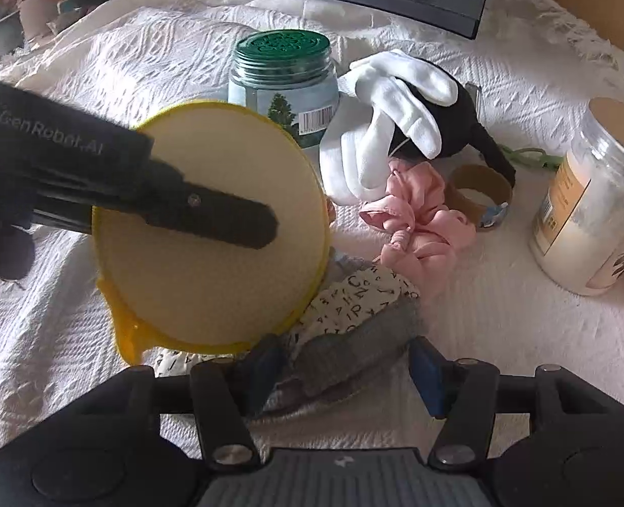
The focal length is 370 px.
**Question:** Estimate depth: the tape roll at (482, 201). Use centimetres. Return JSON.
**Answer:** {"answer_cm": 22.2}

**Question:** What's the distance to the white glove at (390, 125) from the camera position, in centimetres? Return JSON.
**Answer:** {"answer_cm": 19.0}

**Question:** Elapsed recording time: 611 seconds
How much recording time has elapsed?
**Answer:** The elapsed recording time is 611 seconds.

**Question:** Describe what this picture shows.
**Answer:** Robot grippers are working over a white textured cloth, with a round yellow-rimmed item, folded fabric, a white glove, a pink scrunchie, a roll of tape and jars among the things on view.

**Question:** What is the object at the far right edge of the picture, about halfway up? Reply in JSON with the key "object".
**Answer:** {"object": "clear jar with an orange and white label"}

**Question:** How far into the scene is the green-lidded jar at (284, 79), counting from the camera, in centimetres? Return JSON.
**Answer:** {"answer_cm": 20.5}

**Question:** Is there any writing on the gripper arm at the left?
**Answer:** Yes, the arm has lettering printed on it.

